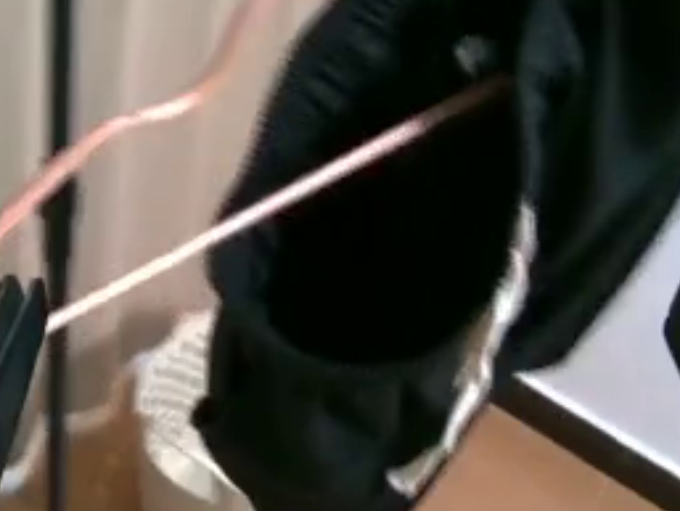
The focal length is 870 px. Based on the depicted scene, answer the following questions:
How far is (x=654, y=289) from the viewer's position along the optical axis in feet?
4.93

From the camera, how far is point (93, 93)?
107.8 centimetres

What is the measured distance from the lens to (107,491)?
55.69 inches

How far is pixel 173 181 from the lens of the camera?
1.34m

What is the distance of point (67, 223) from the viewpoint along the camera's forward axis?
0.69 m

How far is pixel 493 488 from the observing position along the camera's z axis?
1.59 metres

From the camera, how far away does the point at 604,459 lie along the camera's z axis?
1.67 metres

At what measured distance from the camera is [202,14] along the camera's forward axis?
1.18 metres

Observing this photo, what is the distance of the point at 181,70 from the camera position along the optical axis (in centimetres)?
120.2
